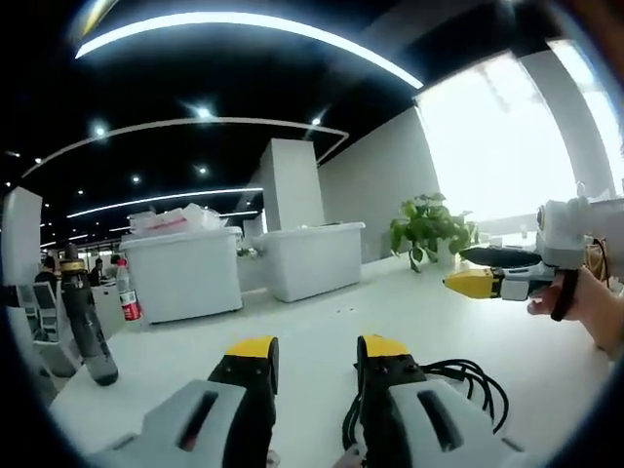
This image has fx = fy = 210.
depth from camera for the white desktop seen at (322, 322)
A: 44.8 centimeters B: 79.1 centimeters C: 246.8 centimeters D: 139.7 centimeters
A: 44.8 centimeters
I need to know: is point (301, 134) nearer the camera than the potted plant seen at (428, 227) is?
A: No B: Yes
A: No
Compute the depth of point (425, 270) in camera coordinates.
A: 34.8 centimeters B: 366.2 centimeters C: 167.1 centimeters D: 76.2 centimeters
D: 76.2 centimeters
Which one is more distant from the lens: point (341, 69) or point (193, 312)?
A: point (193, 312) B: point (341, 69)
B: point (341, 69)
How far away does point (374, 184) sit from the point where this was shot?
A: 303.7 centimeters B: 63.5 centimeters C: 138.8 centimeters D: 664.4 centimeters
A: 303.7 centimeters
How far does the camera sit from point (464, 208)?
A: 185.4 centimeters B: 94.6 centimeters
A: 185.4 centimeters
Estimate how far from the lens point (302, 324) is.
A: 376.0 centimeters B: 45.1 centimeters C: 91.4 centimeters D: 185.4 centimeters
B: 45.1 centimeters
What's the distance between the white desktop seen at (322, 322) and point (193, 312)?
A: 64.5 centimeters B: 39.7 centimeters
B: 39.7 centimeters
